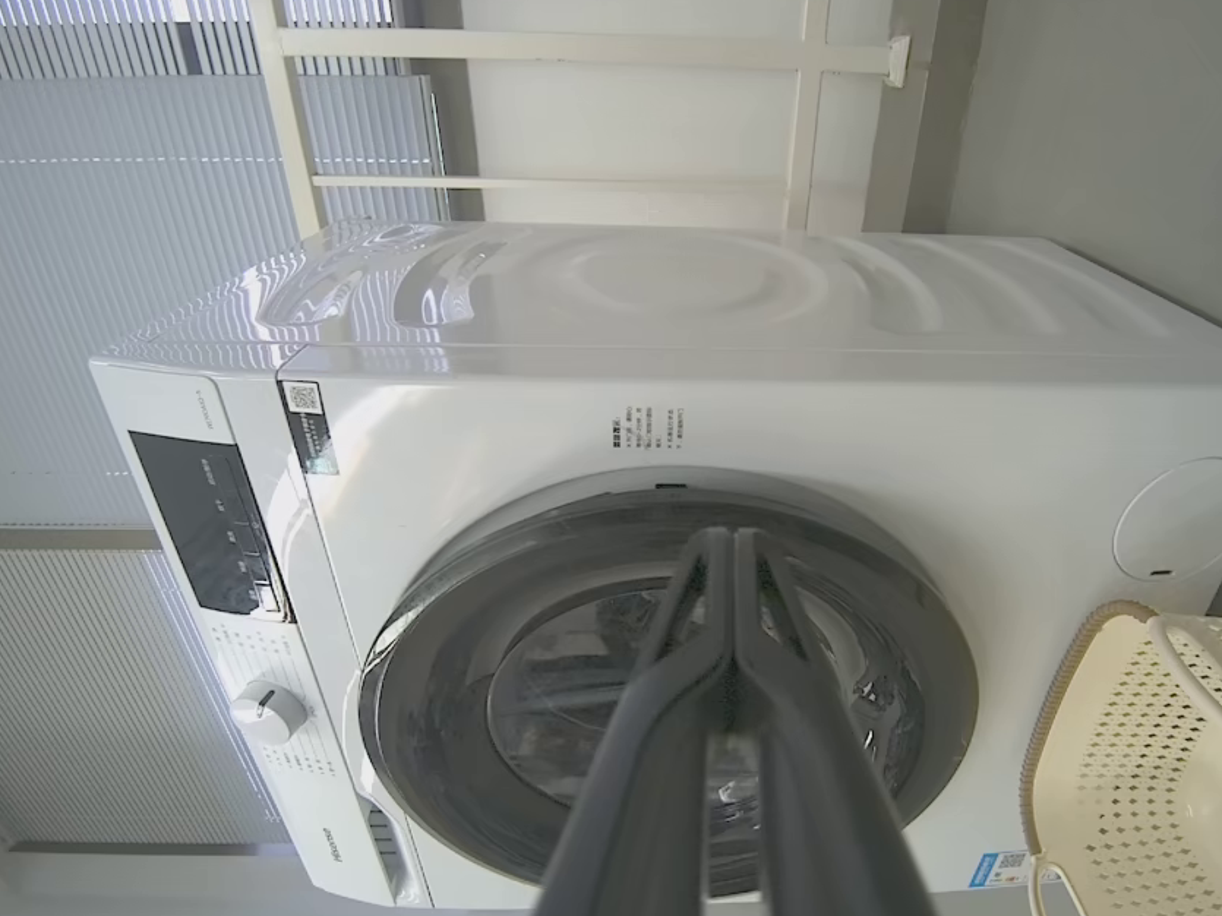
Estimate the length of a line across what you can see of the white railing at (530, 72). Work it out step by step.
Physical size ≈ 90.9 cm
Edges: (262, 72), (905, 72)
Size in the image = 905 - 262 = 643 px
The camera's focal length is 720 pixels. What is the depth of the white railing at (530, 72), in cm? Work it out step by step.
Depth = focal length × physical size / size in the image = 720 × 90.9 / 643 = 101.8 cm
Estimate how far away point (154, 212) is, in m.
1.20
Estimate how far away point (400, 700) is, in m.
0.50
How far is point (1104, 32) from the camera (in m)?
0.74
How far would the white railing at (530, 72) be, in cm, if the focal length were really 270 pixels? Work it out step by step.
Depth = focal length × physical size / size in the image = 270 × 90.9 / 643 = 38.2 cm
